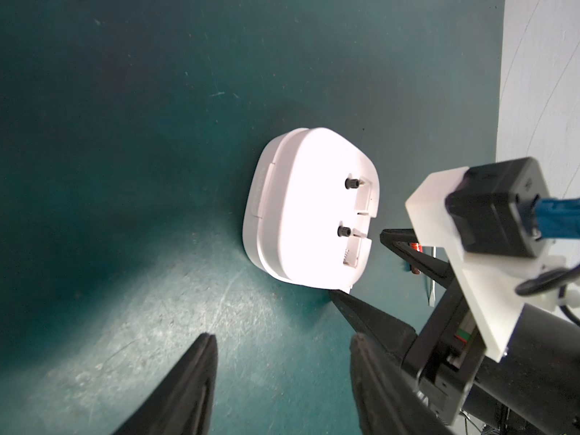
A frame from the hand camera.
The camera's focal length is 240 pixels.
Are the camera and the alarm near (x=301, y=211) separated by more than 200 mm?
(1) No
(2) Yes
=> 1
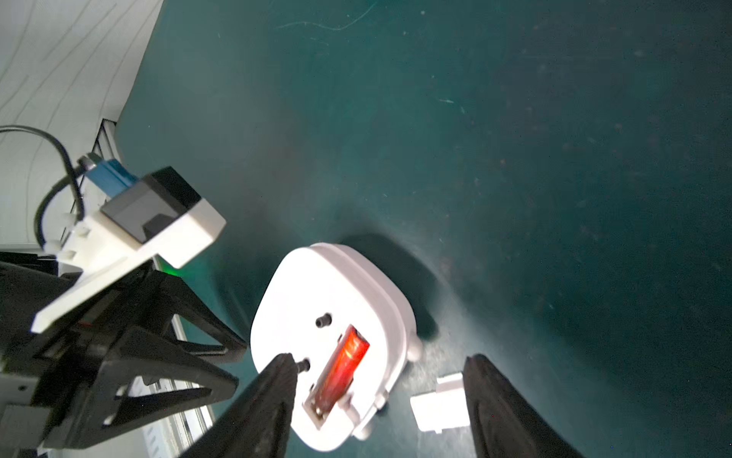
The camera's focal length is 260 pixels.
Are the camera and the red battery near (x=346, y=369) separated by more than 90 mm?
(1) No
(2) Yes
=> 2
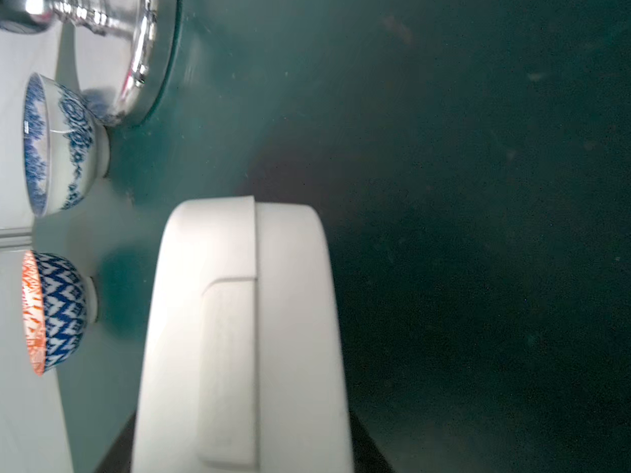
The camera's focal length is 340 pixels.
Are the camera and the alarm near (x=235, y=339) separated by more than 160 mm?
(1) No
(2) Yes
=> 1
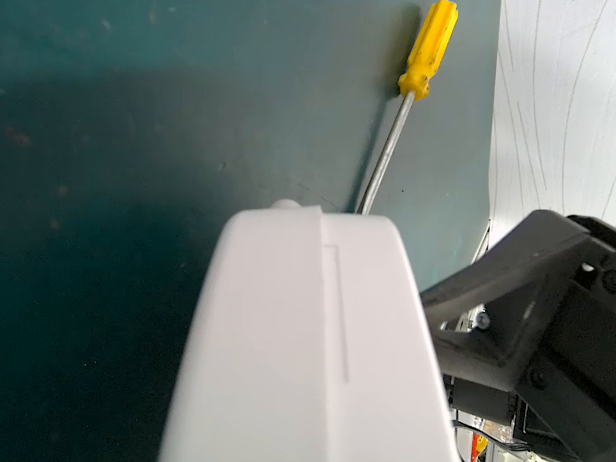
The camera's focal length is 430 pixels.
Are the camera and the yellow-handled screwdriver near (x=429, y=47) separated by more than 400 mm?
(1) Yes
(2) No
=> 2
